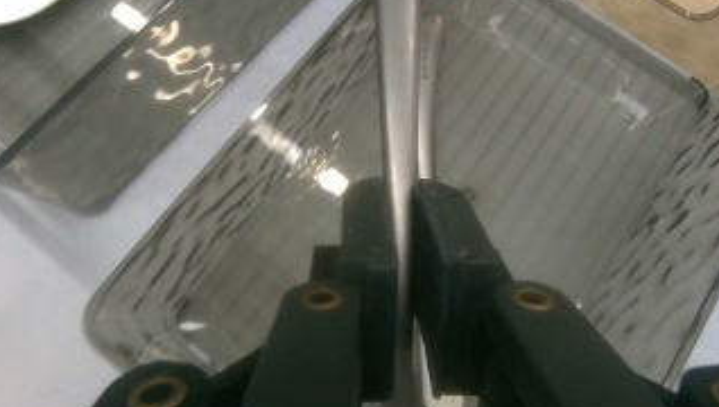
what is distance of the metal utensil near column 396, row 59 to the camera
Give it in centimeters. 9.2
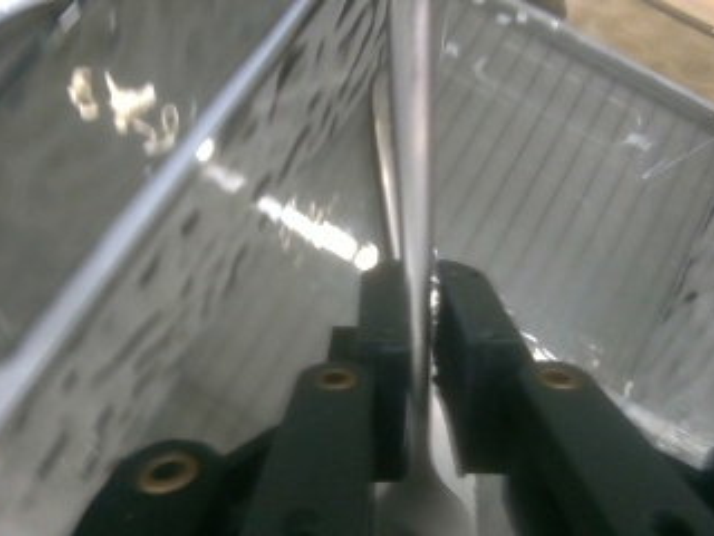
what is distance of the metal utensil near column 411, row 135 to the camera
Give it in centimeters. 8.9
